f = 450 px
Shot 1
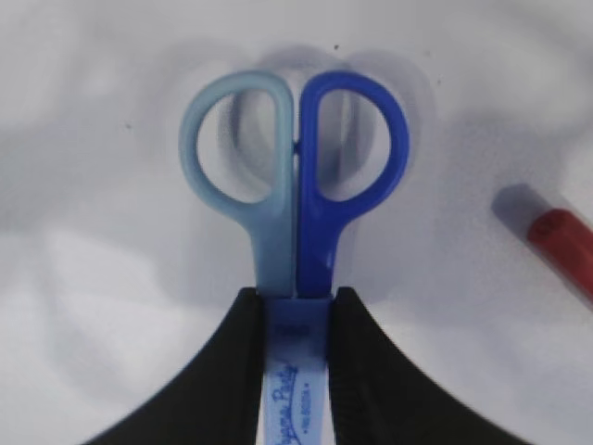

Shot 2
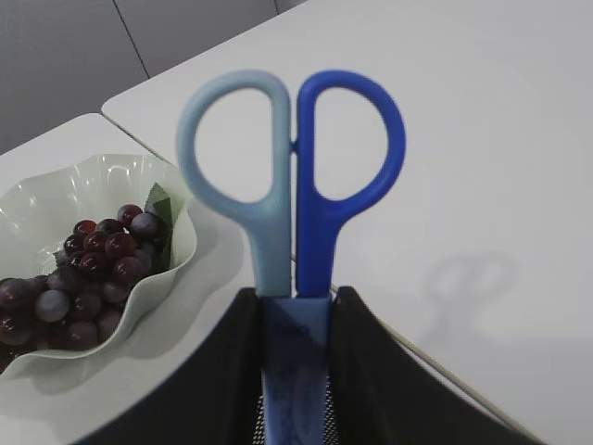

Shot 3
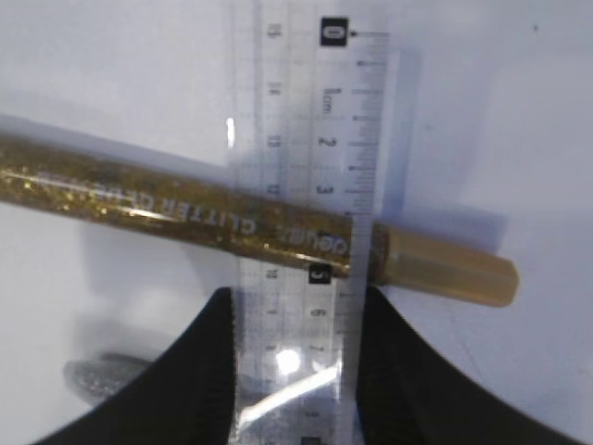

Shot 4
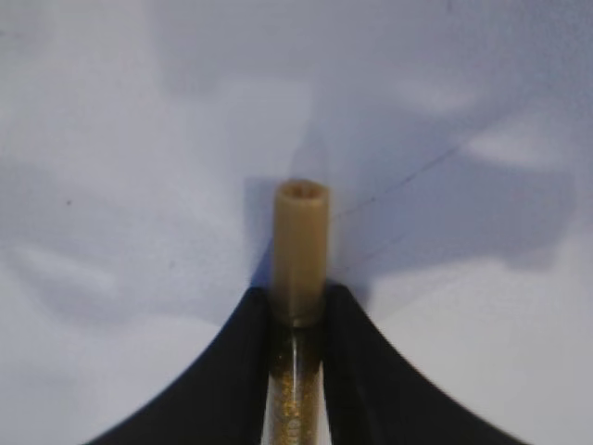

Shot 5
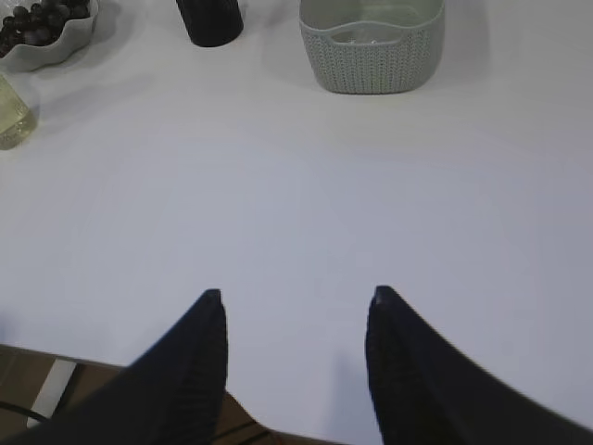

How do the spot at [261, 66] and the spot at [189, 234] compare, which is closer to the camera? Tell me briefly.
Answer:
The spot at [189, 234] is nearer.
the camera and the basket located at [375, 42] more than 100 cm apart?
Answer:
No.
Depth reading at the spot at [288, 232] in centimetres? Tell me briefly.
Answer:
Estimated at 42.4 cm.
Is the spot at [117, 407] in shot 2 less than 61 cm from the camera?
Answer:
Yes.
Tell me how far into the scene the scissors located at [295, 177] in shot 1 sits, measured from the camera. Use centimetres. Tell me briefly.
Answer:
Somewhere near 10.7 cm.
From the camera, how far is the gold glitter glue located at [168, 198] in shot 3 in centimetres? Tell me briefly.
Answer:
Roughly 9.7 cm from the viewpoint.
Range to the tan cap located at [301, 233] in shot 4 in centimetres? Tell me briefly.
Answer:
Close to 9.9 cm.
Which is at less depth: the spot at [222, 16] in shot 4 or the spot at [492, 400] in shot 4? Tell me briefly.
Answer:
The spot at [222, 16] in shot 4 sits closer.
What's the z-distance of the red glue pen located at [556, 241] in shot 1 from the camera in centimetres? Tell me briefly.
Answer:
The depth is 10.7 cm.
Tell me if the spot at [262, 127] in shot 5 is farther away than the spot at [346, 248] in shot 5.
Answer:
Yes.
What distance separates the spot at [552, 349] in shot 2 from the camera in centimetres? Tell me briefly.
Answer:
That's 24.9 cm.
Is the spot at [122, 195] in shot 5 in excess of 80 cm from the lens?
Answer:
No.
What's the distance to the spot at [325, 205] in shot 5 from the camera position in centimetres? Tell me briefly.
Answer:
Approximately 43.6 cm.
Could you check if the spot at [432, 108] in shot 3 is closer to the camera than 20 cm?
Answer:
Yes.
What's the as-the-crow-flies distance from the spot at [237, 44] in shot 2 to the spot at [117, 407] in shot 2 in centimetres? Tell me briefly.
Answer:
Around 56.3 cm, point to point.
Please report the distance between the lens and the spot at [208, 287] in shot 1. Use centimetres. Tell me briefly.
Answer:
Depth: 12.1 cm.
